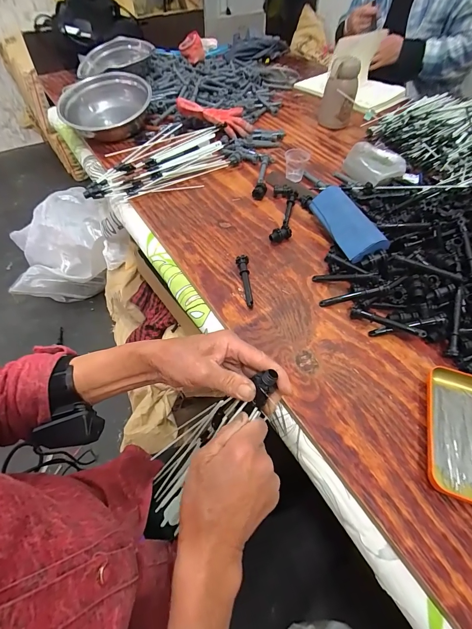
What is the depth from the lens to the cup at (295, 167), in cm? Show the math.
Opposite edges: (297, 148), (297, 183)
Physical size across the view ≈ 7.3 cm
Size in pixels = 183 − 148 = 35 px
Focal length ≈ 310 px
Depth = focal length × physical size / size in pixels = 310 × 7.3 / 35 = 64.7 cm
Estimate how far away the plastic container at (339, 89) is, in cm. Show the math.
Opposite edges: (350, 57), (330, 129)
Physical size across the view ≈ 18.8 cm
Size in pixels = √((350 − 330)² + (129 − 57)²) = 75 px
Depth = focal length × physical size / size in pixels = 310 × 18.8 / 75 = 77.7 cm
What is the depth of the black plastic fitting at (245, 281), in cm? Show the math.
Opposite edges: (243, 254), (249, 309)
Physical size across the view ≈ 8.4 cm
Size in pixels = √((249 − 243)² + (309 − 254)²) = 55 px
Depth = focal length × physical size / size in pixels = 310 × 8.4 / 55 = 47.3 cm
